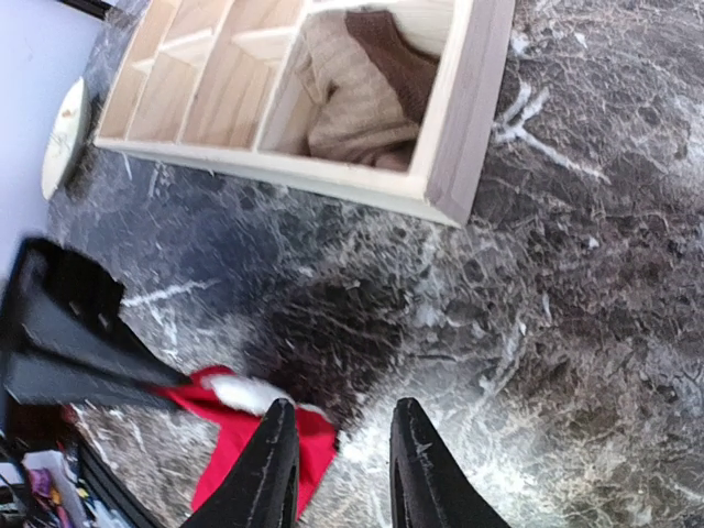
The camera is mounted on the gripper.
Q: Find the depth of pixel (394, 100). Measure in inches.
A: Roughly 5.2 in.
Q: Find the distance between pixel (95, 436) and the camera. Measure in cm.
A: Roughly 35.1 cm.
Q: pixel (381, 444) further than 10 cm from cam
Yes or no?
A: Yes.
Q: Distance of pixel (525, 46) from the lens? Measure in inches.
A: Roughly 5.6 in.
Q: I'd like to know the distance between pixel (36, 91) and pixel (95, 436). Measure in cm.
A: Roughly 62.7 cm.
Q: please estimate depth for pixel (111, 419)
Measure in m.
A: Roughly 0.324 m.
